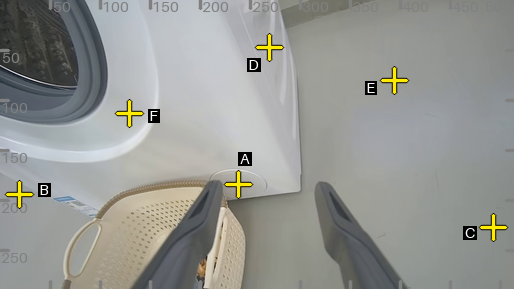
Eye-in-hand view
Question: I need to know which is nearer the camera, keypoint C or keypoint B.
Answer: Keypoint C.

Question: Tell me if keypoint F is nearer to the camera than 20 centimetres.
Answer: No.

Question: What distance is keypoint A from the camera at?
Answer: 45.0 centimetres.

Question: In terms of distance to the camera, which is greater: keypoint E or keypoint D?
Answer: Keypoint E.

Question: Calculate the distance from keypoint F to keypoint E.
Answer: 57.8 centimetres.

